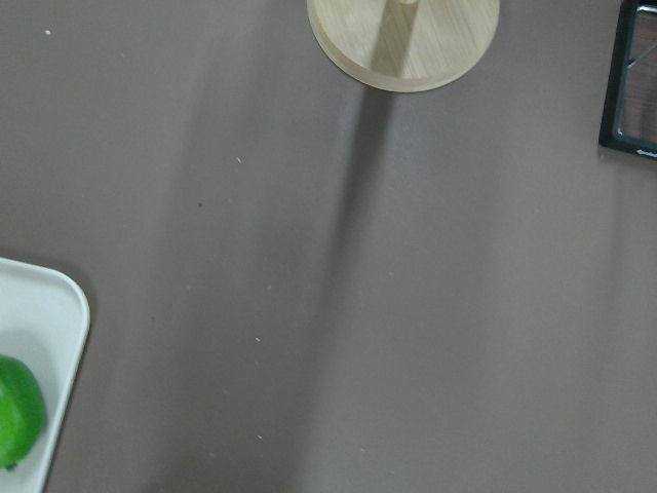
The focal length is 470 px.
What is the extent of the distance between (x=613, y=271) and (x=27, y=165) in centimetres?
43.7

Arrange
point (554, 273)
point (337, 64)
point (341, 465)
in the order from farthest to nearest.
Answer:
point (337, 64), point (554, 273), point (341, 465)

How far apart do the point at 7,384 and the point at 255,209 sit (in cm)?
19.2

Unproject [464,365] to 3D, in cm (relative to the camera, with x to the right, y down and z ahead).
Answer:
(9.4, 8.4, 33.3)

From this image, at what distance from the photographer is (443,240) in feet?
1.137

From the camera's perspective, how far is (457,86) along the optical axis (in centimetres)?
36.6

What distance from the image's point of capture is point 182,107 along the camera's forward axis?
36.0 cm

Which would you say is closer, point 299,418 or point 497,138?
point 299,418

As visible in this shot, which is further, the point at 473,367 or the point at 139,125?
the point at 139,125

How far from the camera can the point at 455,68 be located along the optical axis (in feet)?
1.184

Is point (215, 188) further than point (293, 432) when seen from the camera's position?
Yes

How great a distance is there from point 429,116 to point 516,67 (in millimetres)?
81

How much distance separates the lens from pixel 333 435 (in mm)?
324

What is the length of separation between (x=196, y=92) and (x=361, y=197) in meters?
0.149

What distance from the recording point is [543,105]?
0.365 m

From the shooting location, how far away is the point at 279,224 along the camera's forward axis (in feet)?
1.137

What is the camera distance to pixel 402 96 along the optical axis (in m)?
0.364

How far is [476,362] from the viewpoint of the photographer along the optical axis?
1.093 feet

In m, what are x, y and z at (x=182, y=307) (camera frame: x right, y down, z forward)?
(-0.104, 0.044, 0.336)

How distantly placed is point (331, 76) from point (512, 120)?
0.143 meters

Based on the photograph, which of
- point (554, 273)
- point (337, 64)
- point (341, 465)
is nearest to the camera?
point (341, 465)

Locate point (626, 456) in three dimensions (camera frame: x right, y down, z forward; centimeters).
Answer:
(20.4, 14.5, 32.4)

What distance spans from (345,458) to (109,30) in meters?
0.364
